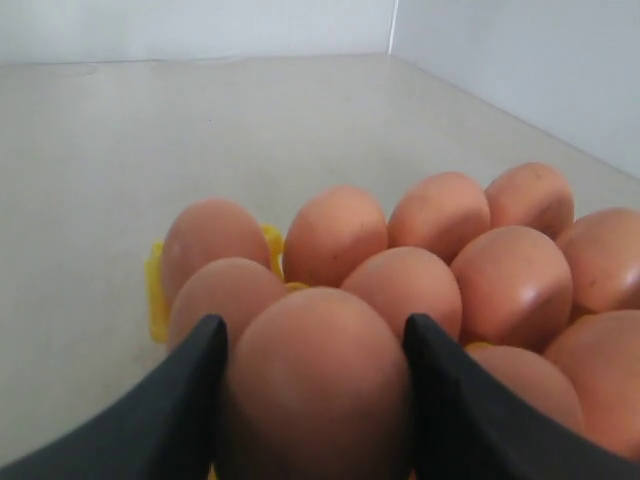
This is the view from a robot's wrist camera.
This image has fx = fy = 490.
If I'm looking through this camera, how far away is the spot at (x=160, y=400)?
8.1cm, roughly.

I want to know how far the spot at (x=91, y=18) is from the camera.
56.1cm, roughly.

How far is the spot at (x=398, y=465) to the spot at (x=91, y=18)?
Straight line: 60.7cm.

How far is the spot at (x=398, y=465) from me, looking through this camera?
Its depth is about 9.0cm.

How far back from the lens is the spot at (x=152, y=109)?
It's roughly 47.2cm from the lens.

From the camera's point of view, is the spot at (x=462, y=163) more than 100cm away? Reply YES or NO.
NO

